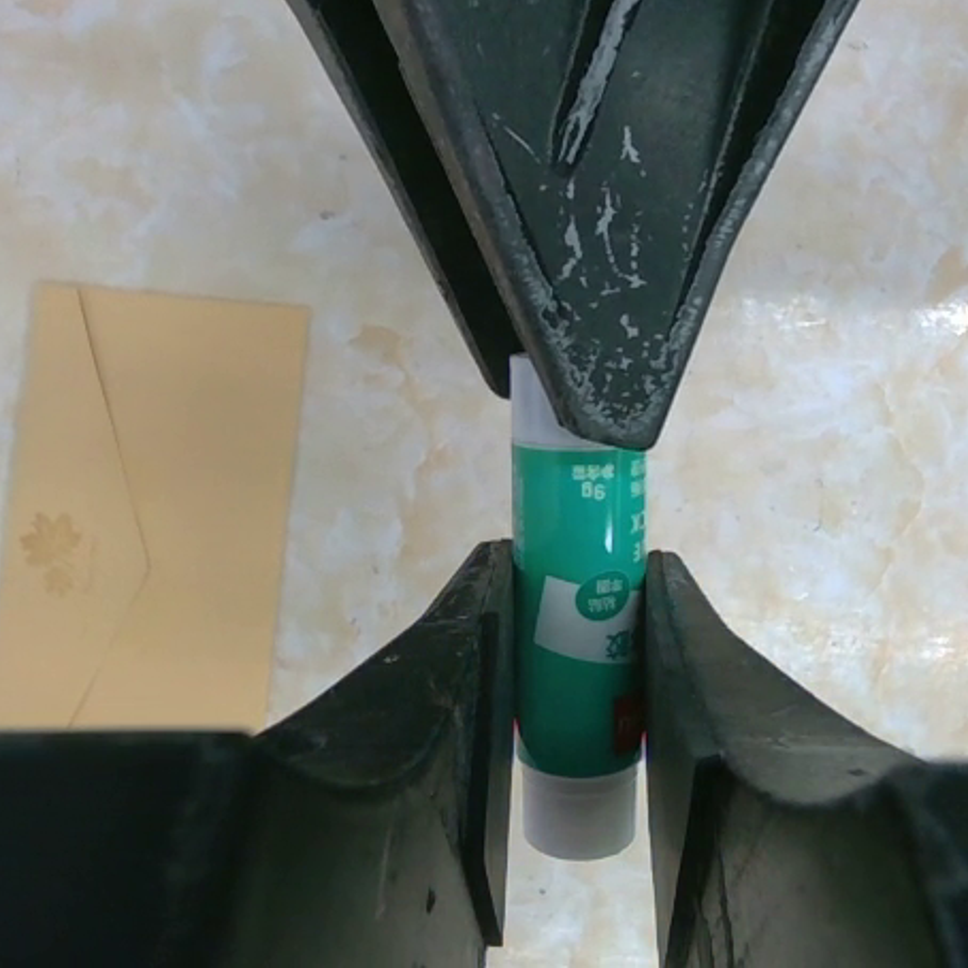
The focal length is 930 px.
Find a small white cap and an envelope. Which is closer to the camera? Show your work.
Small white cap: pixel (578, 809), depth ~ 13.2 cm
Envelope: pixel (165, 380), depth ~ 37.1 cm
Comparison: 13.2 < 37.1
Closer: small white cap
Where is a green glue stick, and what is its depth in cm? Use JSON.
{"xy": [578, 478], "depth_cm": 12.2}
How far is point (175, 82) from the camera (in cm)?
38.3
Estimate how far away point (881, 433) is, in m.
0.379
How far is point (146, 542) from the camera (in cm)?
36.5
